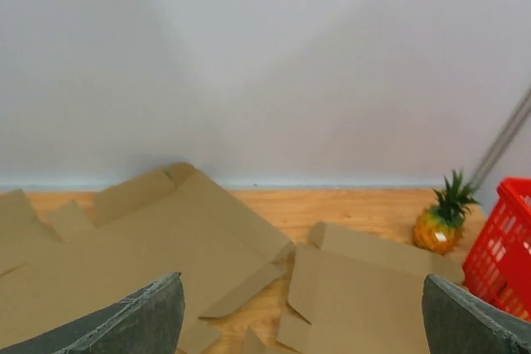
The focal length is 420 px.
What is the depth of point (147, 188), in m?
0.796
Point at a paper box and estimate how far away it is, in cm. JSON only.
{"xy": [12, 273], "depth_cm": 62.8}
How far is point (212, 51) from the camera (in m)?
0.708
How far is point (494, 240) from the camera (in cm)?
76.2
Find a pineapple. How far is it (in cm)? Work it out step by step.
Pixel: (439, 223)
Edges: (429, 249), (462, 181)
Span in the image = √((462 − 429)² + (249 − 181)²) = 76 px
Real span ≈ 15.3 cm
Depth = focal length × real span ÷ span in the image = 420 × 15.3 ÷ 76 = 84.6 cm
